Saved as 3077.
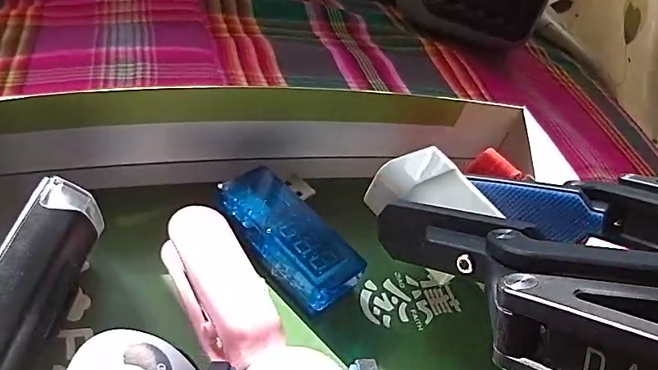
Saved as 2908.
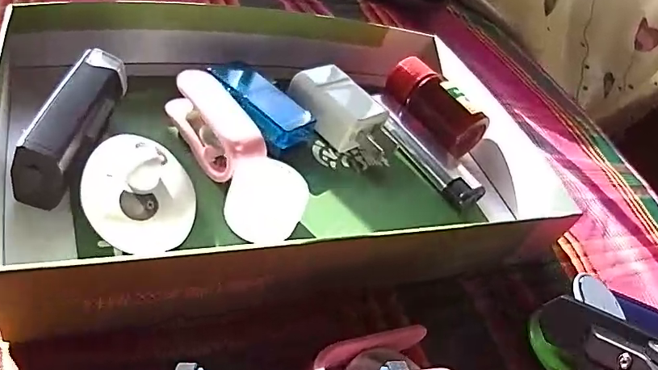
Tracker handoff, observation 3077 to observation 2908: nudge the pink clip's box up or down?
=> Up
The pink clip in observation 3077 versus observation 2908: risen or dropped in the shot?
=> Dropped
